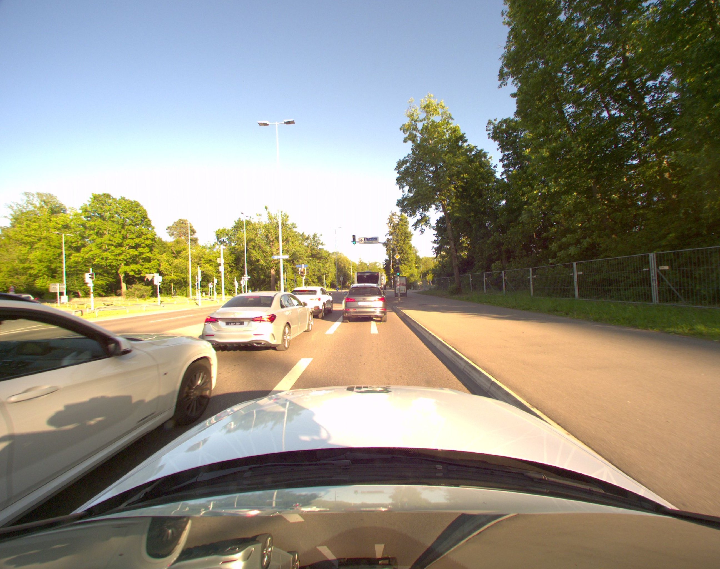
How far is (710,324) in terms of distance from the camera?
608cm

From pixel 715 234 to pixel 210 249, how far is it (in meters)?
87.1

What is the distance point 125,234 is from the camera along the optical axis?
53725mm

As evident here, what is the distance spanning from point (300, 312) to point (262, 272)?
2442 inches

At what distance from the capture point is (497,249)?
2387 centimetres

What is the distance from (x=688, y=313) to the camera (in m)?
7.08

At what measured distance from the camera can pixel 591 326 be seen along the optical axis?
7.19 m

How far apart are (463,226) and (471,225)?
46.5 inches

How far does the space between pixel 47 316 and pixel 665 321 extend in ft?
36.4

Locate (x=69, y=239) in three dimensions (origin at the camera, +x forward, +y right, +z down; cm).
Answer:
(4970, -5453, -793)

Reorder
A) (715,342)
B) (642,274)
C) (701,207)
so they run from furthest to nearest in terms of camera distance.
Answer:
(642,274) > (701,207) > (715,342)

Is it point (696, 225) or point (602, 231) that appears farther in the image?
point (602, 231)

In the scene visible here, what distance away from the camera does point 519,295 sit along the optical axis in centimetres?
1809

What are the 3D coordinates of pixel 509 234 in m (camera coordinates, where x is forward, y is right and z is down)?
(21.51, 11.51, -3.78)

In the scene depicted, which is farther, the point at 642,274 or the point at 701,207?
the point at 642,274

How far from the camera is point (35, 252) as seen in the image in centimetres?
5373

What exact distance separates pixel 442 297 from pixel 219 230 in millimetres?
70636

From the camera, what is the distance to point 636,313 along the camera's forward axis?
25.1ft

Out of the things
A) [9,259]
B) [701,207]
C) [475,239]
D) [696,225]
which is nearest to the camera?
[701,207]

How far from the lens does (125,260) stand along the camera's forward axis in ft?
188

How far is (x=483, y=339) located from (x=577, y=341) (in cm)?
186

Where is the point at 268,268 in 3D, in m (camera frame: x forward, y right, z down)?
(64.82, -23.22, -3.35)

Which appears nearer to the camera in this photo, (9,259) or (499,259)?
(499,259)
